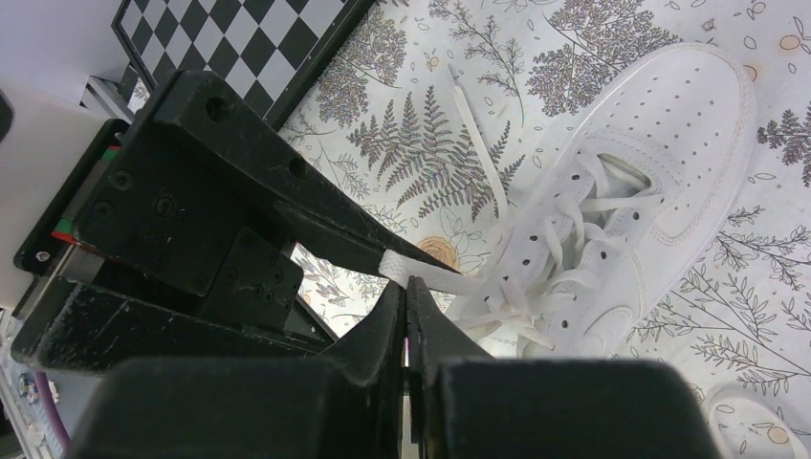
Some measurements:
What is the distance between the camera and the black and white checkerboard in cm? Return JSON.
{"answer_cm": 38.6}
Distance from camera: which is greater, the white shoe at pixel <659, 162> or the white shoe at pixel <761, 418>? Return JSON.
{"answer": "white shoe at pixel <761, 418>"}
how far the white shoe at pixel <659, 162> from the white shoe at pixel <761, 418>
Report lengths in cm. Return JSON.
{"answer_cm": 16.5}
